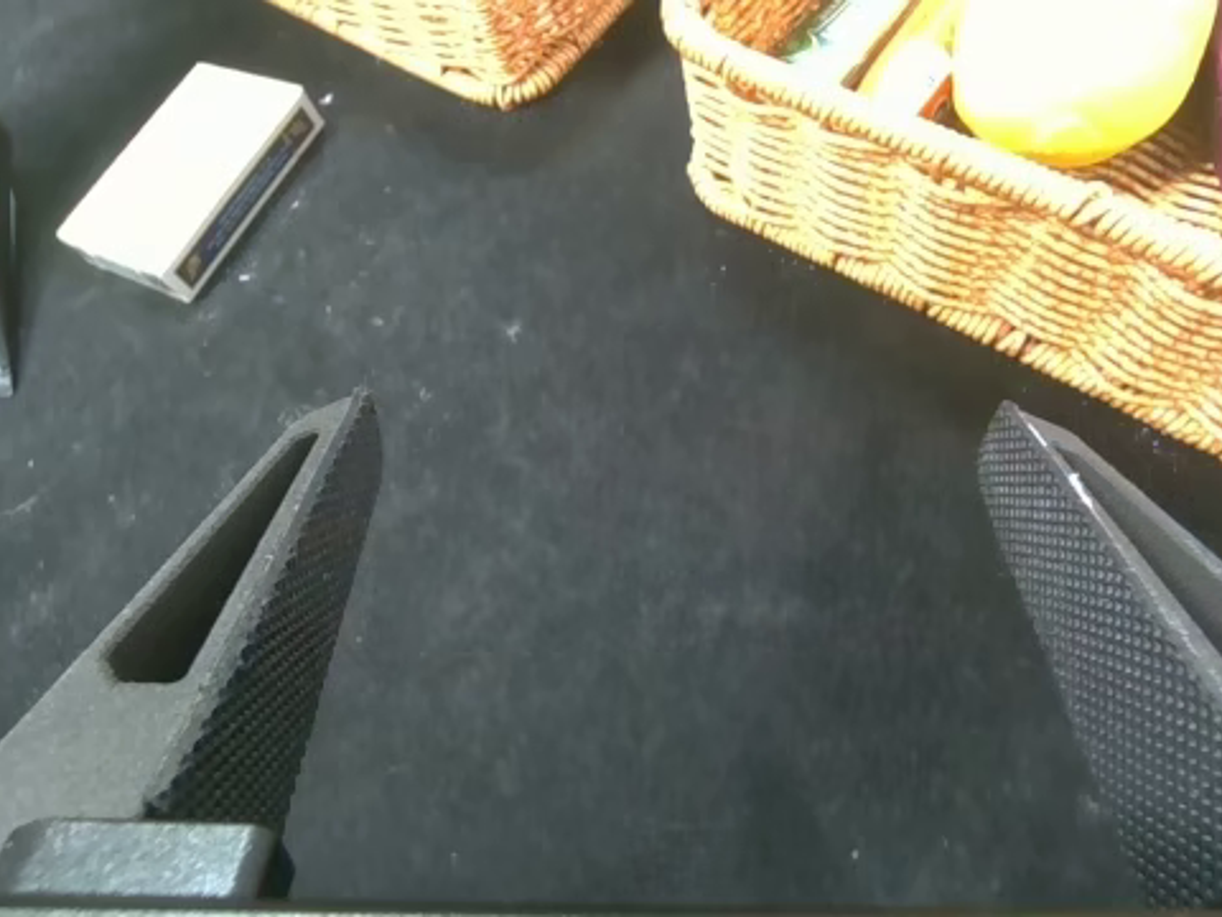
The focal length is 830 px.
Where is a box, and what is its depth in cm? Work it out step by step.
Pixel: (192, 177)
Edge pixels: (119, 273), (270, 77)
Size in pixels = sqrt((270 - 119)^2 + (273 - 77)^2) = 247 px
Real size: about 9.7 cm
Depth = focal length * real size / size in pixels = 830 * 9.7 / 247 = 32.6 cm
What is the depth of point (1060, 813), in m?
0.192
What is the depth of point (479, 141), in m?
0.319
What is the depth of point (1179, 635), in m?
0.079
